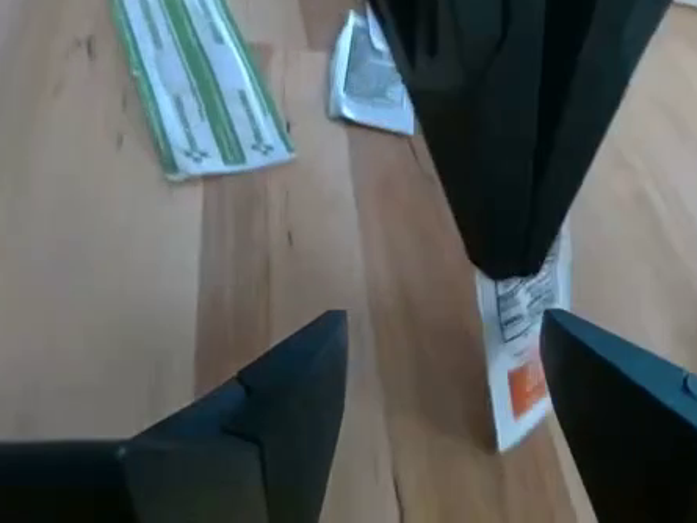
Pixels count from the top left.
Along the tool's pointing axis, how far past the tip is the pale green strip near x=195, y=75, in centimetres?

About 8.0 cm.

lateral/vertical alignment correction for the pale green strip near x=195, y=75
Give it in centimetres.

8.1 cm left / 4.8 cm up.

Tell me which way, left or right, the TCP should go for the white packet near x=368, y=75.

Left.

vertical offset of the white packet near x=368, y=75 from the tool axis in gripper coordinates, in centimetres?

4.7 cm up.

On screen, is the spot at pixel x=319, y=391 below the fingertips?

Yes.

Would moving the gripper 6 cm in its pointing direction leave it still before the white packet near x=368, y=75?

Yes.

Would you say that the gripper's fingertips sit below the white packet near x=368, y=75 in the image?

Yes.

